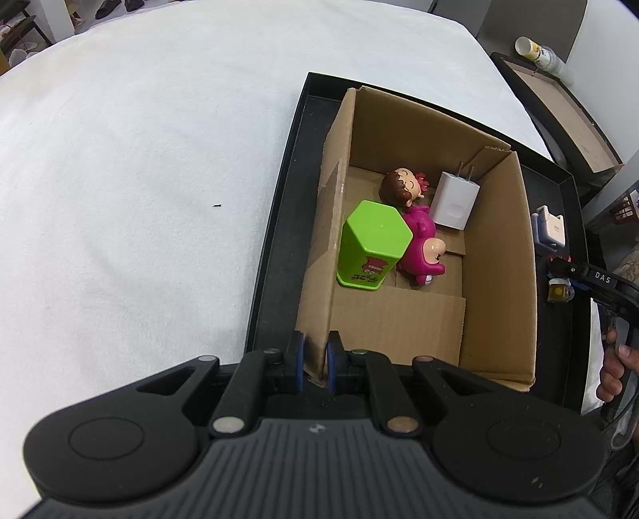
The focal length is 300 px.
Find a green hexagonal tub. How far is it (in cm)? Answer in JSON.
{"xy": [373, 243], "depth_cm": 19.9}
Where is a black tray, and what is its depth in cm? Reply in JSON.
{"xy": [280, 223], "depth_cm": 25.7}
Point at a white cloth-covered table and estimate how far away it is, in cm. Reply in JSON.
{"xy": [140, 180], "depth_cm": 25.1}
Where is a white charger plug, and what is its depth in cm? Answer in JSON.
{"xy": [455, 200], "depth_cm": 25.0}
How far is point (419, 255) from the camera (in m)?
0.234
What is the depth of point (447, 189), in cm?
24.7
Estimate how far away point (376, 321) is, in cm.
23.7
